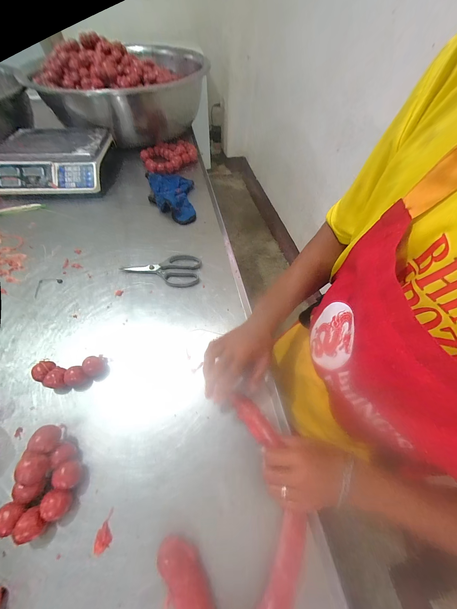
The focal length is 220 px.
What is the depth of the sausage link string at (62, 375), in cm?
41.1
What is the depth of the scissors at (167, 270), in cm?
56.6
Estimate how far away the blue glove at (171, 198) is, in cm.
72.8
